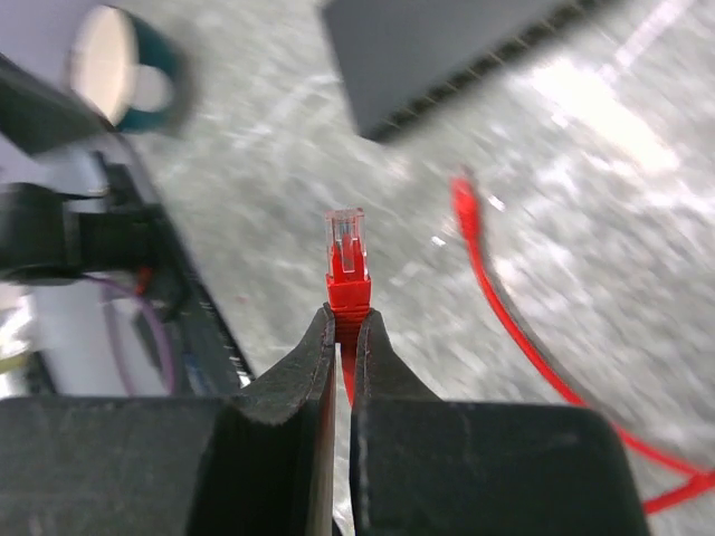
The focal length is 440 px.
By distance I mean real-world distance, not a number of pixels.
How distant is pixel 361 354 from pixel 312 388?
0.02m

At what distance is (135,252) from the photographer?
1.500 feet

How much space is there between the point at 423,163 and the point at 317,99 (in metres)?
0.11

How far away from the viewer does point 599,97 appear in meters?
0.22

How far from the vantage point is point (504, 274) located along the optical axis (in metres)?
0.26

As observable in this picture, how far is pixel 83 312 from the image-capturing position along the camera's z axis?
1.943 ft

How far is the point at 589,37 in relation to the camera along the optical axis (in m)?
0.23

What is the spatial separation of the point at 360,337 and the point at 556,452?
0.274 feet

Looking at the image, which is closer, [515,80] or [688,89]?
[688,89]

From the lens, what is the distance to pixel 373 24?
0.890ft

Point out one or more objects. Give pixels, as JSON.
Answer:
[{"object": "red cable", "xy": [468, 217]}]

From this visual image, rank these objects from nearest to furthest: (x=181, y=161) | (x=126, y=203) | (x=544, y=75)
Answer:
(x=544, y=75)
(x=181, y=161)
(x=126, y=203)

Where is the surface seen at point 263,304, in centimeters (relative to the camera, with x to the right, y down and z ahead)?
(-8.9, 3.3, 38.1)

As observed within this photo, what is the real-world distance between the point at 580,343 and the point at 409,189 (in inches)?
5.45

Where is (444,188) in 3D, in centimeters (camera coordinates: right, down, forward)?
(4.9, -4.9, 27.6)

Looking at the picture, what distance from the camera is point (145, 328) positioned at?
1.624 ft

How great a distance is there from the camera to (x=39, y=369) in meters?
0.67

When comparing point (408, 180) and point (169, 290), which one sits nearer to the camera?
point (408, 180)
